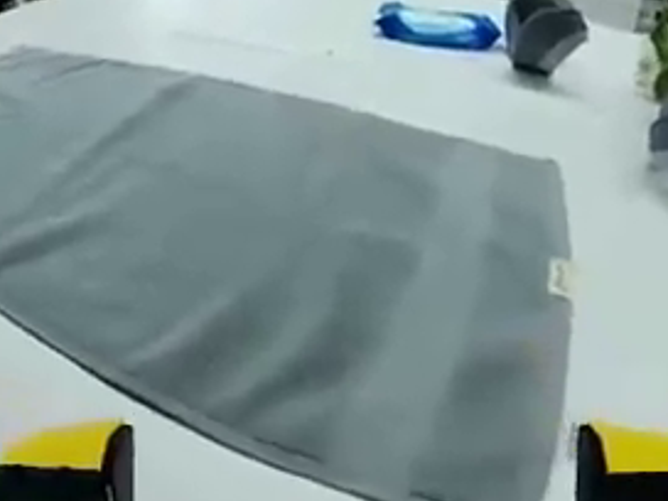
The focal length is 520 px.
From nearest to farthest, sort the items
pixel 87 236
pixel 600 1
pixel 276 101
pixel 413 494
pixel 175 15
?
pixel 413 494, pixel 87 236, pixel 276 101, pixel 175 15, pixel 600 1

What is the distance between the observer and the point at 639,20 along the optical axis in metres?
2.277

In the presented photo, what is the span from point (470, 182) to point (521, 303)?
0.131m

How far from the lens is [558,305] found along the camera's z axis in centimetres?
29.7

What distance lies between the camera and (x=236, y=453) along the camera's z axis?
0.217 metres

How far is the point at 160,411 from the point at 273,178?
20.5cm

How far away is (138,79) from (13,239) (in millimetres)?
280

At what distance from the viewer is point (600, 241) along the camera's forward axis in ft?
1.143

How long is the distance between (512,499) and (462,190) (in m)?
0.245

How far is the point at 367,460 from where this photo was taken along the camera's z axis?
8.60 inches

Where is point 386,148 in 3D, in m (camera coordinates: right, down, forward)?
(0.045, -0.086, 0.431)

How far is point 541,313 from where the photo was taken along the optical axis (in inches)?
11.49

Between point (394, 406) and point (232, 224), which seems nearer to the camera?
point (394, 406)

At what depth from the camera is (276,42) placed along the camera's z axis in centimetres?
63.3

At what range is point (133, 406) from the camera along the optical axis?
0.228 m

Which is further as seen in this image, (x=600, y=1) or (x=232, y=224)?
(x=600, y=1)

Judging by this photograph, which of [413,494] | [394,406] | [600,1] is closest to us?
[413,494]

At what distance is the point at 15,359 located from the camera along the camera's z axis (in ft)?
0.777

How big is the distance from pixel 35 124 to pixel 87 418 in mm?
336

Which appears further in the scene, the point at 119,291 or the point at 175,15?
the point at 175,15

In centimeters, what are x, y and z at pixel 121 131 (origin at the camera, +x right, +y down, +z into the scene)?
(-18.8, -10.2, 42.3)

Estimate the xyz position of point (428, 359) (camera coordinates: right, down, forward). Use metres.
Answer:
(0.049, 0.057, 0.264)

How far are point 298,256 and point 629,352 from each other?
210mm
